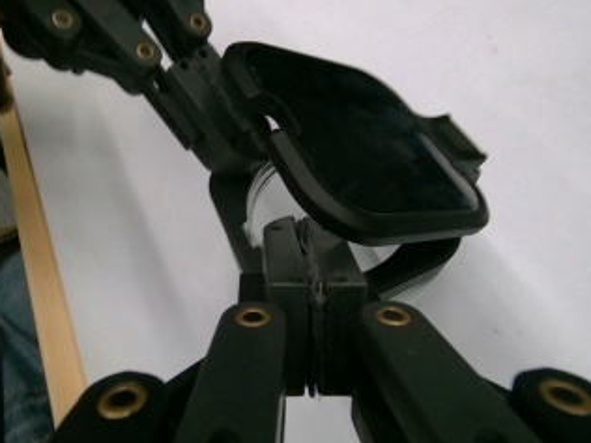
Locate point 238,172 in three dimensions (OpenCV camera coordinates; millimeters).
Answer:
(-20, -17, 141)

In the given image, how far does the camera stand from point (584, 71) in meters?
0.277

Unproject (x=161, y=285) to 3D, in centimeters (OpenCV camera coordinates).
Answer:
(-7.3, 3.4, 21.5)

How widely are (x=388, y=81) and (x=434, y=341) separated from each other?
245 millimetres

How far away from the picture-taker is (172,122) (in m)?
0.130

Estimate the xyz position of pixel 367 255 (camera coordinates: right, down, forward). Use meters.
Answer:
(0.037, 0.017, 0.213)

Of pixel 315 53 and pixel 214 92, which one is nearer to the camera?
pixel 214 92

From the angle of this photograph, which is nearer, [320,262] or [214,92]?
[320,262]

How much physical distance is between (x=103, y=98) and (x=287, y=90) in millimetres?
220

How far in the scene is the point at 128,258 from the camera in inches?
8.79

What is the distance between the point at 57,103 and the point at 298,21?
19.2 centimetres

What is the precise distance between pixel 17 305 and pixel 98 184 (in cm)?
10.9

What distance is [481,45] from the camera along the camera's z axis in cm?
29.3

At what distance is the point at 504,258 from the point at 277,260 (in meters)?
0.170

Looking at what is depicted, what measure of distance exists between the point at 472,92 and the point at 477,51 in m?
0.040

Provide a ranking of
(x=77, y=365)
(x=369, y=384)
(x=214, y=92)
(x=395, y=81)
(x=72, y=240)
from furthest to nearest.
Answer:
(x=395, y=81) > (x=72, y=240) > (x=77, y=365) > (x=214, y=92) > (x=369, y=384)

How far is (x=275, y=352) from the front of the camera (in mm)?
63

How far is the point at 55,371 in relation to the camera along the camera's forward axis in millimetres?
194

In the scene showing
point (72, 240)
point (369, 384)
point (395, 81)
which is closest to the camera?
point (369, 384)

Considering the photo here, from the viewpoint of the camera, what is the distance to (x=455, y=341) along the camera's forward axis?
0.197 m

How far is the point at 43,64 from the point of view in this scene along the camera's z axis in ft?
0.996

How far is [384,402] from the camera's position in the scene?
0.220 ft

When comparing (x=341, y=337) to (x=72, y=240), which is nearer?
(x=341, y=337)
